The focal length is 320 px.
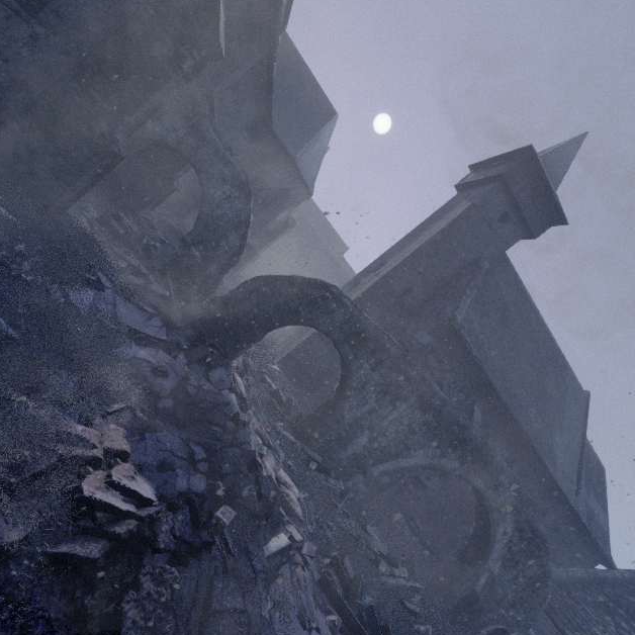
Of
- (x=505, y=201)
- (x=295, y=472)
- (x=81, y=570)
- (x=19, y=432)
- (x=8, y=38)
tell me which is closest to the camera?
(x=81, y=570)

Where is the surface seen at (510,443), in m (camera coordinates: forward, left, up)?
(15.61, -9.32, -6.07)

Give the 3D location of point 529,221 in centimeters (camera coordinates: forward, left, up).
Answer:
(1574, -1036, 469)

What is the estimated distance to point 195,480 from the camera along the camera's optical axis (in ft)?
14.6

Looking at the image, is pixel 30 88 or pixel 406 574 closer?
pixel 30 88

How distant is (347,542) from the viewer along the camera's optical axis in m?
7.37

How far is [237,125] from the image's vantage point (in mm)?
15160

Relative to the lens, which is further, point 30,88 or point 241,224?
point 241,224

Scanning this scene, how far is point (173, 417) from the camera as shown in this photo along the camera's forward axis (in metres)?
5.32

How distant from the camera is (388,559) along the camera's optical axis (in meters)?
8.56

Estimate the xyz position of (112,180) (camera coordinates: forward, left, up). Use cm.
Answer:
(1005, 634, 425)

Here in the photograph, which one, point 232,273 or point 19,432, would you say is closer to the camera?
point 19,432

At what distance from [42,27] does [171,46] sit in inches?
75.0

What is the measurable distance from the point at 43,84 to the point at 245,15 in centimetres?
506

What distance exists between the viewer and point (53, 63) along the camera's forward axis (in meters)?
5.52

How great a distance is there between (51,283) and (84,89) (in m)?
3.76

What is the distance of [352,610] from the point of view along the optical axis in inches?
231

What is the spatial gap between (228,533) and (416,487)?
11.2 meters

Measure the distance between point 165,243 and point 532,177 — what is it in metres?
16.6

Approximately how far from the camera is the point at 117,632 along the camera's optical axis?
7.54ft

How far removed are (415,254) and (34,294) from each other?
45.8 ft

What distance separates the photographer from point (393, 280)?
15361mm

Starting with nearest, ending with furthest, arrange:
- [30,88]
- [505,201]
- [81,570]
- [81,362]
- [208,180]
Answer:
[81,570] < [81,362] < [30,88] < [208,180] < [505,201]
